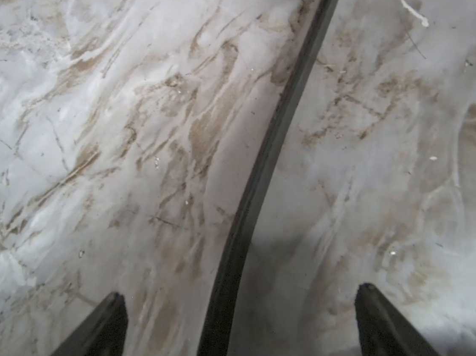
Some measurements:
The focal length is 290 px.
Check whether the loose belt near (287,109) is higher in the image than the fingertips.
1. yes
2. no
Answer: 1. yes
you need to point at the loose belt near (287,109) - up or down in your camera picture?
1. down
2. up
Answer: 2. up
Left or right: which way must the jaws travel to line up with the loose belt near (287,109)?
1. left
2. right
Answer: 2. right
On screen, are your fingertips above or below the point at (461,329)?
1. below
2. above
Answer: 2. above
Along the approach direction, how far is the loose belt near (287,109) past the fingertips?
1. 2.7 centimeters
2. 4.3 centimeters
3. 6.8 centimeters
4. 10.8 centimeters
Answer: 3. 6.8 centimeters
